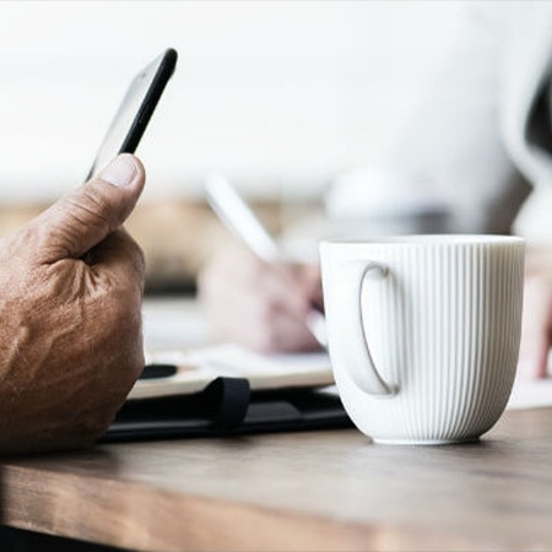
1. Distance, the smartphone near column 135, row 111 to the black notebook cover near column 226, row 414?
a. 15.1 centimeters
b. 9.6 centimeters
a
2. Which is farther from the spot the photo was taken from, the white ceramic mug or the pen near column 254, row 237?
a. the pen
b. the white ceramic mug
a
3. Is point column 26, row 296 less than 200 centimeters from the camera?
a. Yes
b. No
a
